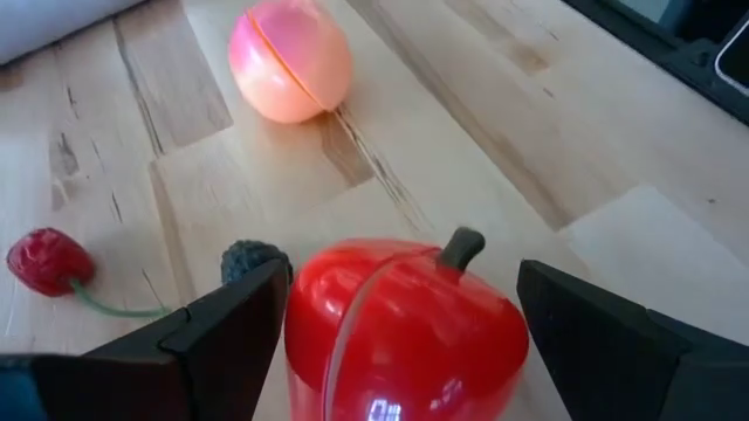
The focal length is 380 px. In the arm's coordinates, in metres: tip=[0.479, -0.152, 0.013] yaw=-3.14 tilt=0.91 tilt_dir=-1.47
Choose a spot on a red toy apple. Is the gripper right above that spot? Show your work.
Red toy apple: pixel (398, 328)
Where the gripper would land: (412, 279)
Gap right in the image ≈ -0.002 m
Gap up in the image ≈ -0.021 m
Image right, in the arm's axes = (cos(yaw), sin(yaw)) = (cos(-3.14), sin(-3.14)) = (-1.000, -0.002)
Image up, in the arm's axes = (-sin(yaw), cos(yaw)) = (0.002, -1.000)
Move = gap right * image right + gap up * image up = -0.002 * (-1.000, -0.002) + (-0.021) * (0.002, -1.000) = (0.002, 0.021) m
New position = tip + move = (0.479, -0.152) + (0.002, 0.021) = (0.481, -0.131) m
Length of the move = sqrt(0.002^2 + 0.021^2) = 0.021 m
Lined up (within 0.02 m)? 0.021 >= 0.02, so no
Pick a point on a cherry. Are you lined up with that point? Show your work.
Cherry: pixel (41, 260)
Where the gripper would land: (412, 279)
Gap right in the image ≈ -0.131 m
Gap up in the image ≈ 0.015 m
Image right, in the arm's axes = (cos(yaw), sin(yaw)) = (cos(-3.14), sin(-3.14)) = (-1.000, -0.002)
Image up, in the arm's axes = (-sin(yaw), cos(yaw)) = (0.002, -1.000)
Move = gap right * image right + gap up * image up = -0.131 * (-1.000, -0.002) + 0.015 * (0.002, -1.000) = (0.131, -0.015) m
New position = tip + move = (0.479, -0.152) + (0.131, -0.015) = (0.610, -0.167) m
Length of the move = sqrt(0.131^2 + (-0.015)^2) = 0.132 m
Lined up (within 0.02 m)? 0.132 >= 0.02, so no
